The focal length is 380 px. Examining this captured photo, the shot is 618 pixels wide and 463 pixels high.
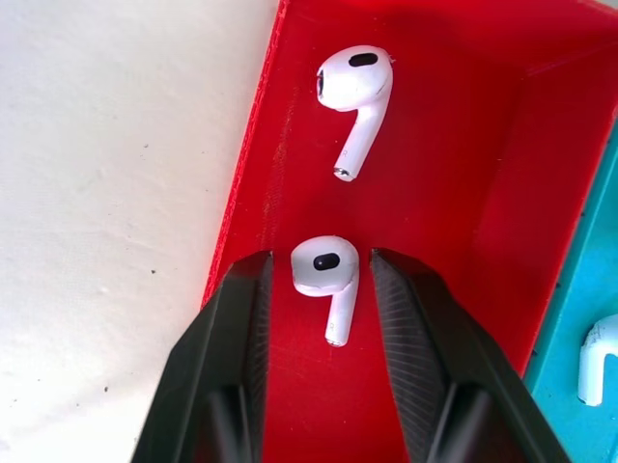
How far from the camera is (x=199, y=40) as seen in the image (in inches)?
4.12

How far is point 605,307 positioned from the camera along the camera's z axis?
4.68 inches

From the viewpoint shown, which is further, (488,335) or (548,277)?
(548,277)

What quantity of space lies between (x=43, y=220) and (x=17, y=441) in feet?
0.223

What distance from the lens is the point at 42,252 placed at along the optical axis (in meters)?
0.108

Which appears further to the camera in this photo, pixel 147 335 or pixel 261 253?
pixel 147 335

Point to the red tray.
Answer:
(455, 145)

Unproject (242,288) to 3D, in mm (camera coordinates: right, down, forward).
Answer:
(-12, 11, 73)

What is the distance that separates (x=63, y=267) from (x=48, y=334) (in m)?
0.021

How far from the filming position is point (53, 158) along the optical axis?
0.344 ft

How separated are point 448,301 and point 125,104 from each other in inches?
3.83

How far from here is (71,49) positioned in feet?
0.331

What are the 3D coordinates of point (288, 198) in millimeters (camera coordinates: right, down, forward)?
(-4, -10, 109)

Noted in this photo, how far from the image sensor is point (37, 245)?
107 millimetres

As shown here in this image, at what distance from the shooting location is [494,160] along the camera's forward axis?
11.7 cm

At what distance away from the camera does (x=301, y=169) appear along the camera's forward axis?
0.108 metres
